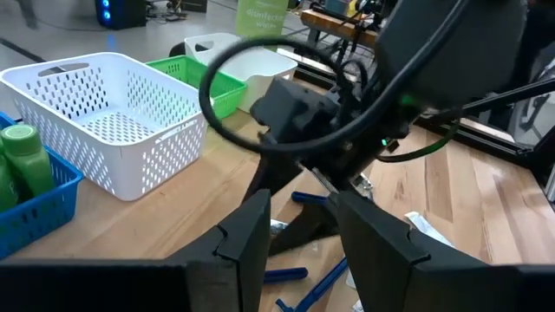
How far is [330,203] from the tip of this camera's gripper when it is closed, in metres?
0.10

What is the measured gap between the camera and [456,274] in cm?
4.6

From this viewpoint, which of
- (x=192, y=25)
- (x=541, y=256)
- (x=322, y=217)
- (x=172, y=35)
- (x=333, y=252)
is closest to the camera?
(x=322, y=217)

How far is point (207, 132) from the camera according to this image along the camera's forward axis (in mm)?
446

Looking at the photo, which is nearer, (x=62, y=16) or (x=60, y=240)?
(x=60, y=240)

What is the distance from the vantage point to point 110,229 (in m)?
0.28

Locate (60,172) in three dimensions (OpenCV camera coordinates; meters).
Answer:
(-0.204, 0.014, 0.259)

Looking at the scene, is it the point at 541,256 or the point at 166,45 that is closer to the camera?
the point at 541,256

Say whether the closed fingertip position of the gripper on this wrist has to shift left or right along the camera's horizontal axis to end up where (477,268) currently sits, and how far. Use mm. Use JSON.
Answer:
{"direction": "right", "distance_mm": 20}

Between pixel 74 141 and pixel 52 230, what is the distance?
0.09 m

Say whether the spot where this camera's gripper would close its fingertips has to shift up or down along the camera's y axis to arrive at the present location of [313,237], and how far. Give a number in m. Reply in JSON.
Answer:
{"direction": "down", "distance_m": 0.048}

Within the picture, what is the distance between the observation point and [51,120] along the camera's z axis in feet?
0.90

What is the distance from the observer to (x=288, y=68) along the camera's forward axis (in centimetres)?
51.8

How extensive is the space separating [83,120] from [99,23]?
3.47m

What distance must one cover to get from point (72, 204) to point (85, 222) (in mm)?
26

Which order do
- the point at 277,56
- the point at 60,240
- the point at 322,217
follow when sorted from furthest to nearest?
the point at 277,56
the point at 60,240
the point at 322,217

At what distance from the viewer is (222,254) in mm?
60

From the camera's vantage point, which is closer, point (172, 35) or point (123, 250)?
point (123, 250)

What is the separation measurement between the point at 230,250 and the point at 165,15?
166.72 inches

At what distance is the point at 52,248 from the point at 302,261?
0.23 metres

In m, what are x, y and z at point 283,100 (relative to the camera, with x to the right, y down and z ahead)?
(0.003, -0.039, 0.188)

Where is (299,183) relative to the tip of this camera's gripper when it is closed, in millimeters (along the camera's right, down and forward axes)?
(18, 16, 287)

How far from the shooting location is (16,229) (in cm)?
22.4

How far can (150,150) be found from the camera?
0.28m

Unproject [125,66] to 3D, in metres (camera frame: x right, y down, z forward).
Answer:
(-0.219, -0.131, 0.397)

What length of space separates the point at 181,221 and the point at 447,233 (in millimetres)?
346

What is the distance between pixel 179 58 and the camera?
1.676ft
